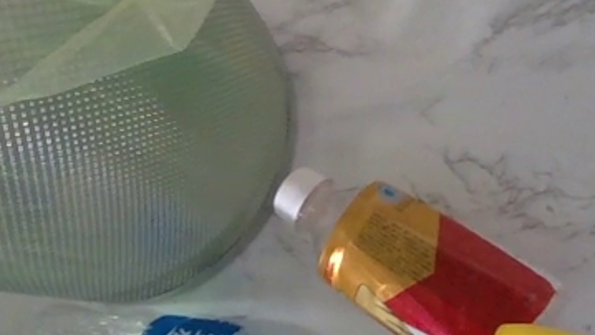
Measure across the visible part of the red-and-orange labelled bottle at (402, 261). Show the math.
Physical size ≈ 5.5 cm
Edges: (367, 311), (439, 211)
Size in the image = √((439 - 367)² + (311 - 211)²) = 123 px
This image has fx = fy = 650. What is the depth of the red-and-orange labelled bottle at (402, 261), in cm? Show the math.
Distance = focal length × physical size / size in the image = 650 × 5.5 / 123 = 29.1 cm
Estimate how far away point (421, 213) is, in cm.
29.4
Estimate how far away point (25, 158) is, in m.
0.210
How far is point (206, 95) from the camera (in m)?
0.279
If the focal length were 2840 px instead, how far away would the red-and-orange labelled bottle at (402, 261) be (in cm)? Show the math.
Distance = focal length × physical size / size in the image = 2840 × 5.5 / 123 = 127.0 cm
